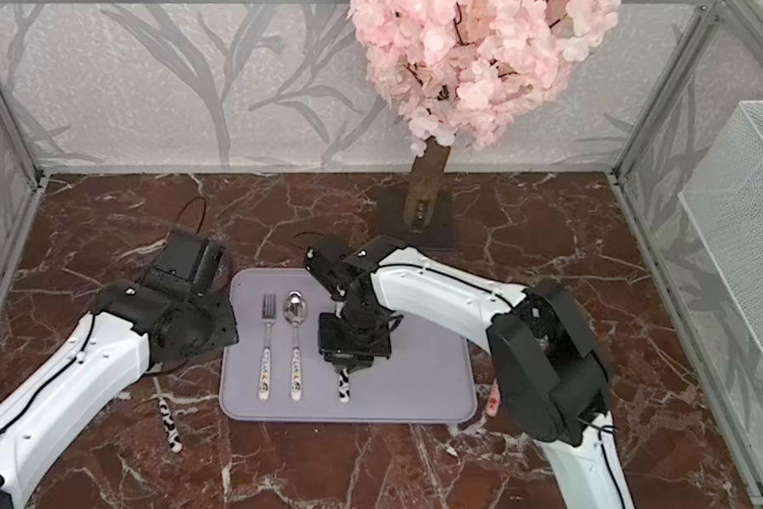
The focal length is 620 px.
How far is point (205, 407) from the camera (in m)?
0.92
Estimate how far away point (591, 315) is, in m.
1.02
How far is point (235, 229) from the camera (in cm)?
114.8
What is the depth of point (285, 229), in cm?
115.0
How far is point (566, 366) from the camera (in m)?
0.58
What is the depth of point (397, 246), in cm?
73.9
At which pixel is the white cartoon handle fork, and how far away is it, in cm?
(270, 306), 102.9 cm
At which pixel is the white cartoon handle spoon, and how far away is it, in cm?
(294, 303), 100.9 cm
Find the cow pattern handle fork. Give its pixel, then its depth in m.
(174, 445), 0.874 m
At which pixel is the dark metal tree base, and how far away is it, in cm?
(390, 208), 117.3 cm
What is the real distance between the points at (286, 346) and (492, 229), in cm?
44.8
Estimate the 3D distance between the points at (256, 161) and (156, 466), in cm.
61.7
